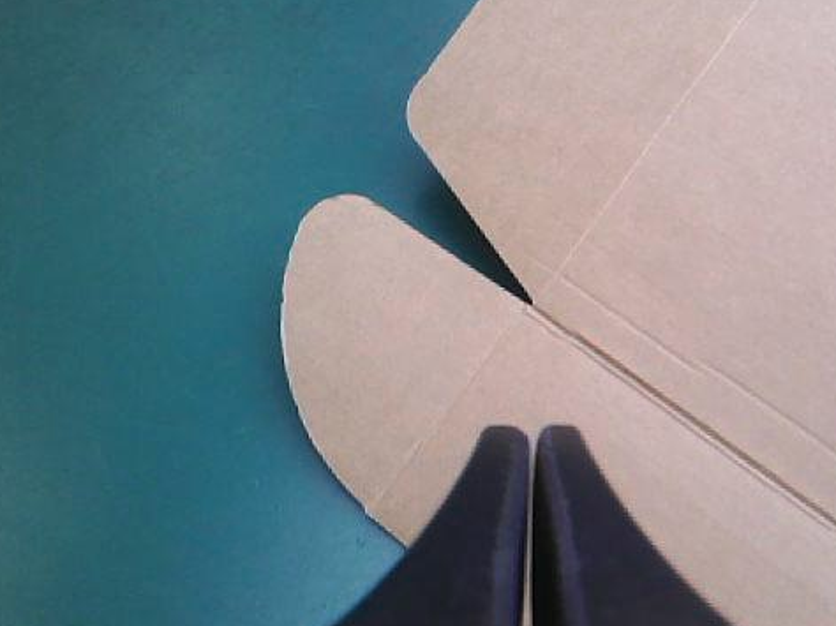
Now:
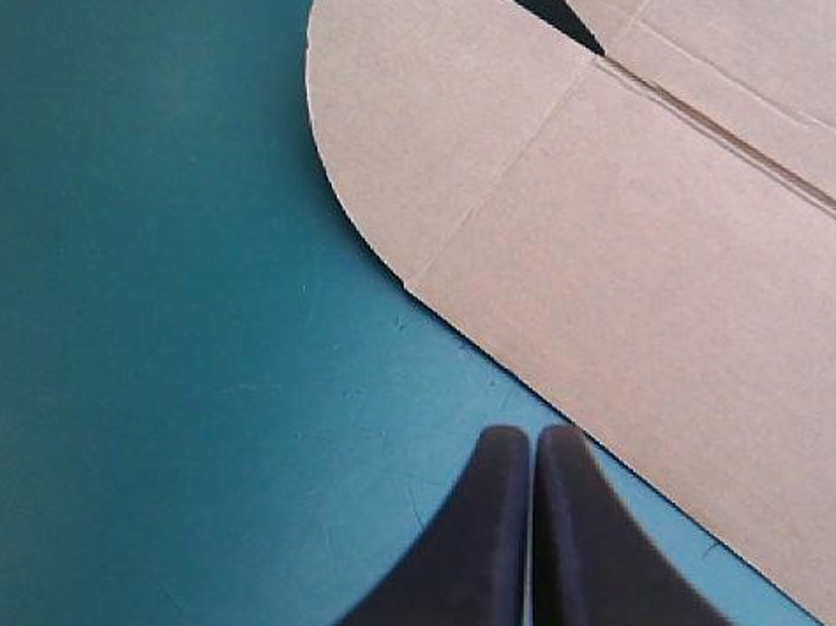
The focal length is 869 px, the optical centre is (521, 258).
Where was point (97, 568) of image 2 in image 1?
out of view
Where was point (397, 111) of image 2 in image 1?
[359, 360]
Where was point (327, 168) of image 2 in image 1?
[299, 406]
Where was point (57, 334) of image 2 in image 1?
[69, 572]
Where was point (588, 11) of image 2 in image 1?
[519, 266]
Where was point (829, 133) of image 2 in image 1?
[719, 377]
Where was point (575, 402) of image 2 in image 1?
hidden
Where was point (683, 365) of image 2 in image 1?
hidden
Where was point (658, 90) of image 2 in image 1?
[579, 335]
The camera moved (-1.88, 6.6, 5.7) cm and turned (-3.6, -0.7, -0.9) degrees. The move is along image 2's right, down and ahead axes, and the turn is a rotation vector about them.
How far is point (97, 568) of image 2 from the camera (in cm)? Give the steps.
Match in image 1: out of view, so can't triangulate
Depth ≈ 23.3 cm
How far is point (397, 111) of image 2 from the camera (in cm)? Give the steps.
Match in image 1: (359, 360)
Lens distortion: small
Without the rotation = (359, 360) rotated by (3.6, 0.7, 0.9) degrees = (370, 302)
Disparity in y = 302 − 111 = 191 px
Pixels from centre = 302 − 258 = 44 px
Depth = (focal length × move down − pixels from centre × move ahead) / disparity = (869 × 6.6 − 44 × 5.7) / 191 = (5735.4 − 250.8) / 191 = 5484.6 / 191 = 28.7 cm
